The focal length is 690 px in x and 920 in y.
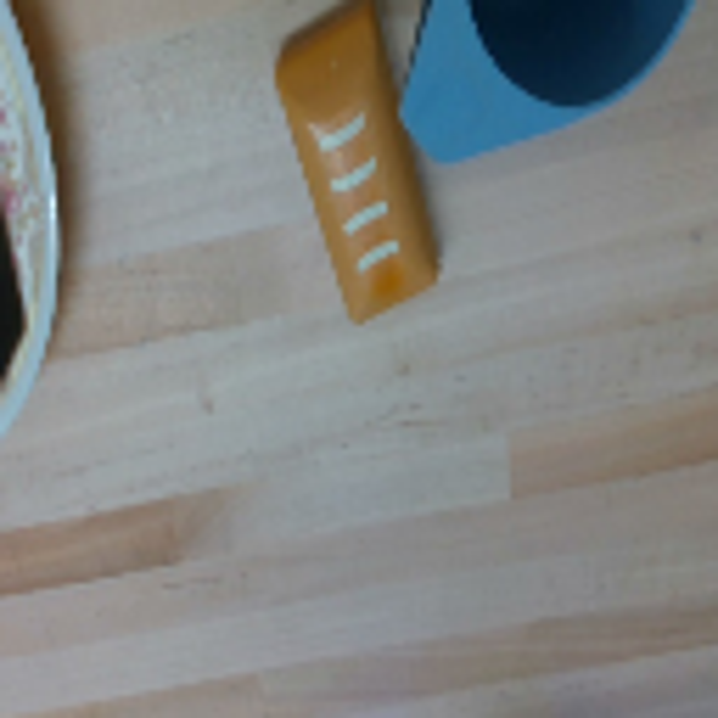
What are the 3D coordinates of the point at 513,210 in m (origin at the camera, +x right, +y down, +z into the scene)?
(0.076, -0.054, 0.342)

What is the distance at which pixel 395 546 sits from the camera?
1.362 ft

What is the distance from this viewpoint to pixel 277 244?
0.347 metres

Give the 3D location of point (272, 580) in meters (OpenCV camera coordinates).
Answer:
(-0.054, 0.102, 0.423)

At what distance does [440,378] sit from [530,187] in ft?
0.291

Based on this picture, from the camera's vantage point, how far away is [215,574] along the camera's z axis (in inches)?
16.57

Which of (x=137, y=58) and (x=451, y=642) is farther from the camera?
(x=451, y=642)

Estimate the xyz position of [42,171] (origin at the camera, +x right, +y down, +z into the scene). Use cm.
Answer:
(-14.5, -6.4, 31.9)

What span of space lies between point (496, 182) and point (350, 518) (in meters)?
0.168

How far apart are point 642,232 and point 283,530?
0.231 metres

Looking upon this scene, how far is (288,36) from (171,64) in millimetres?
55

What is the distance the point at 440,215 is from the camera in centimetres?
34.3

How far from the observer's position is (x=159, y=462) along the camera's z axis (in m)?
0.392

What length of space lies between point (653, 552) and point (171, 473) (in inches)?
11.28

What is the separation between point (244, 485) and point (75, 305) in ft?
0.381

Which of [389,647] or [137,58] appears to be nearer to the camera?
[137,58]

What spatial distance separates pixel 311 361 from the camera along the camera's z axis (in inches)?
14.59

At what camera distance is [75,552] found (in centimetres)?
41.3

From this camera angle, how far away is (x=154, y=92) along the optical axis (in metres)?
0.320

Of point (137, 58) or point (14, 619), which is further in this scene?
point (14, 619)

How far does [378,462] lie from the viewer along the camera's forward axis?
0.394 m
